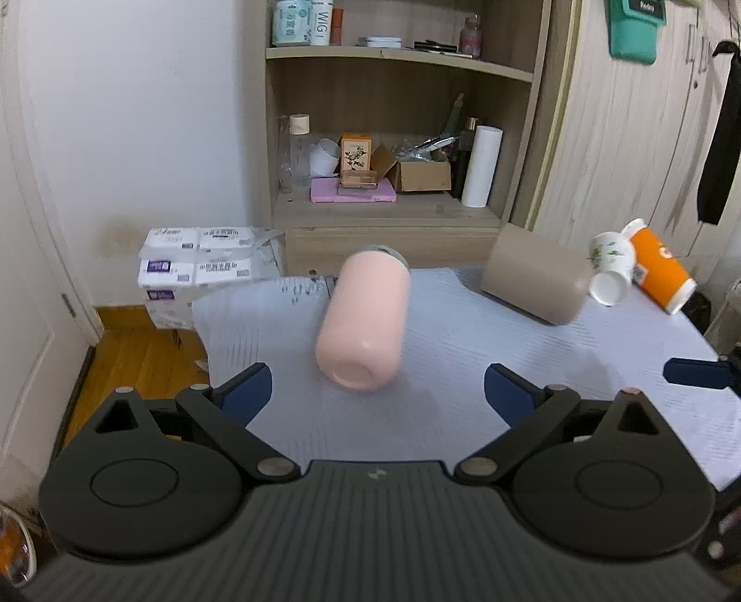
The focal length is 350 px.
Set the gripper width for the pink cup seen at <361, 335>: how wide is it? Report lengths in centimeters. Answer in JSON. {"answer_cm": 5.9}
What's farther from the viewpoint: the orange paper cup seen at <660, 272> or the pink cup seen at <361, 335>? Answer in JSON. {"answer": "orange paper cup"}
Between the pink cup seen at <361, 335> and the orange paper cup seen at <660, 272>, what's the distance? Report lengths in centimeters. Answer in JSON. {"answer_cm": 43.0}
